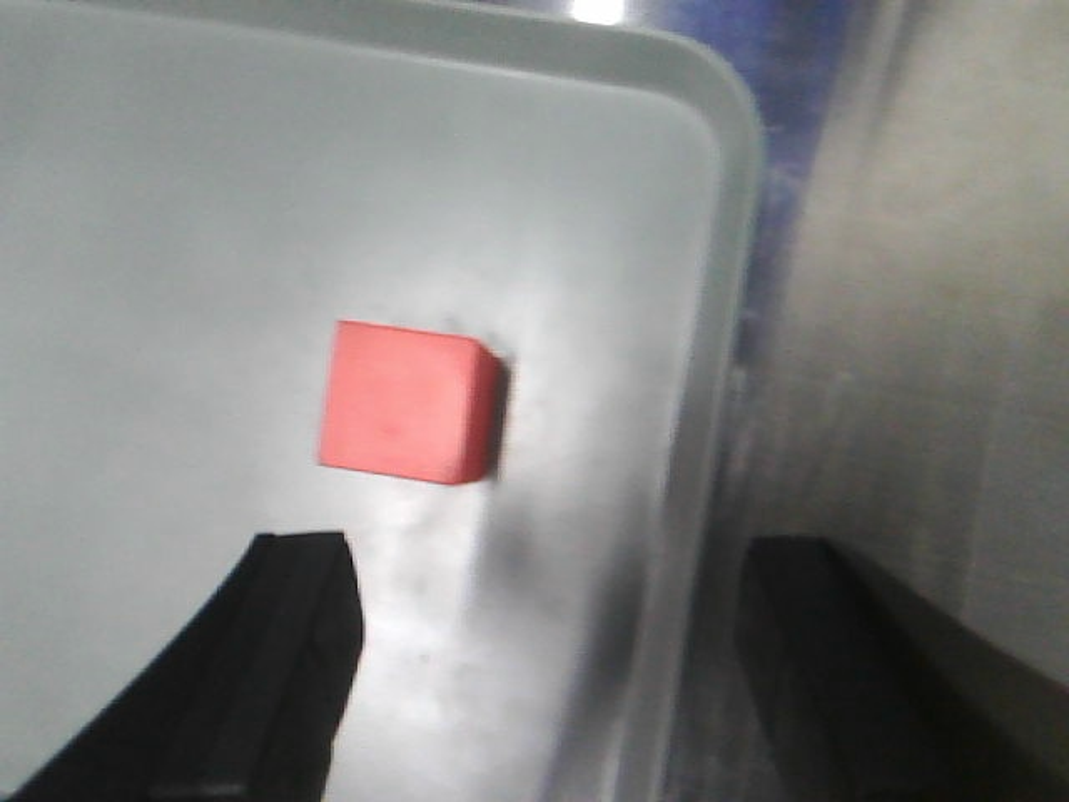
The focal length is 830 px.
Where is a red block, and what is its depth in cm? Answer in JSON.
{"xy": [410, 393], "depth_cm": 20.0}
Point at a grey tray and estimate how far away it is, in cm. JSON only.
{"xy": [251, 176], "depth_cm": 25.1}
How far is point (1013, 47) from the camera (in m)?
0.230
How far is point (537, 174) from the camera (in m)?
0.240
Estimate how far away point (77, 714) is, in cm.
24.5
